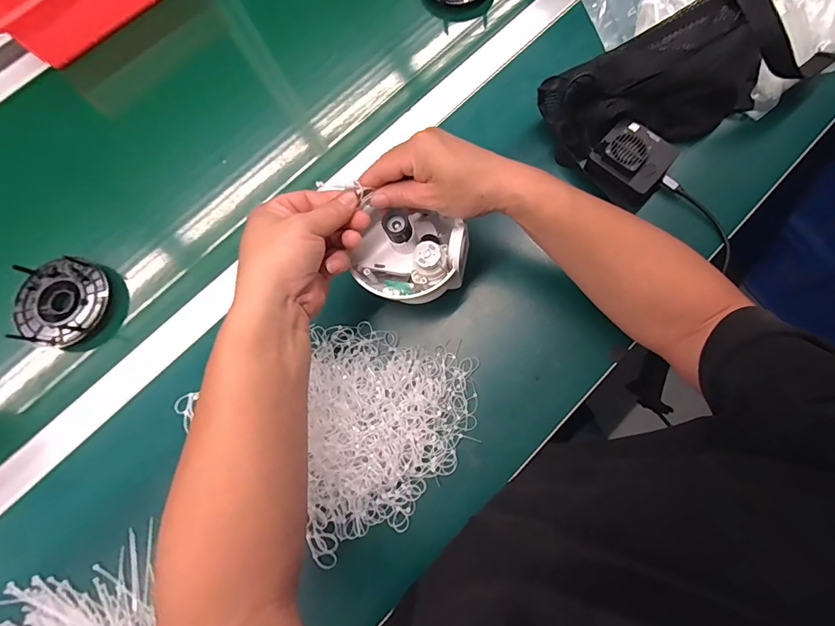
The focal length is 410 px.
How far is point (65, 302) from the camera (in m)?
0.447
